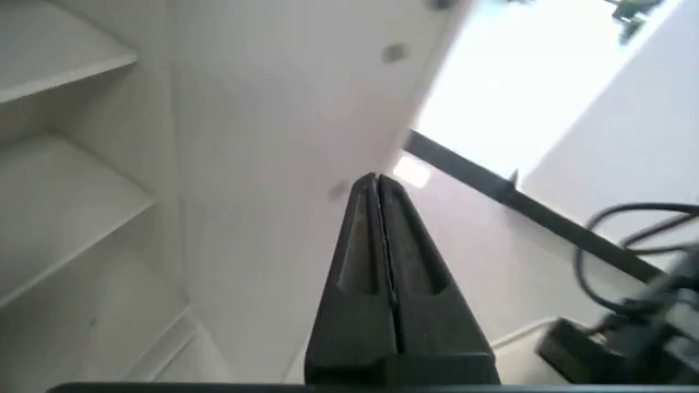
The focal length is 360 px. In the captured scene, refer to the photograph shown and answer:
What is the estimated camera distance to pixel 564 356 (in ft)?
0.810
